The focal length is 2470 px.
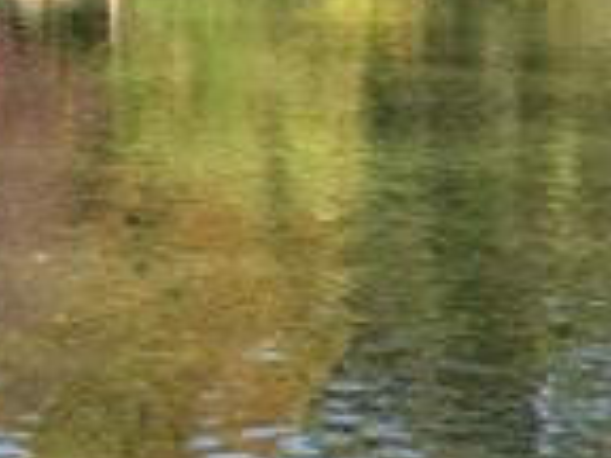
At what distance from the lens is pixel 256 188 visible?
25693 mm

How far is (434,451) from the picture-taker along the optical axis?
596 inches

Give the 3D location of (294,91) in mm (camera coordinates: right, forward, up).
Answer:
(-136, 34567, 1917)

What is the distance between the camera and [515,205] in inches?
966

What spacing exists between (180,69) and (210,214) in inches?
533

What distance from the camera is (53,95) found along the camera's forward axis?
3419 cm

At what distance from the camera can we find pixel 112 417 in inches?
636

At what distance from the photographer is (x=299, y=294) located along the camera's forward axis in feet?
65.7

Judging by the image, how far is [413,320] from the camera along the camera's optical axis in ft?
62.5

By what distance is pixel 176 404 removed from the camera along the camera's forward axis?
16.5 m

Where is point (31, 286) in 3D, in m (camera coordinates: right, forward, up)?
(-2.25, 20.58, -0.48)

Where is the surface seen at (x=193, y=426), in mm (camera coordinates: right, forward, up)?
(-720, 15965, -1273)

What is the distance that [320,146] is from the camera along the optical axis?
28923mm
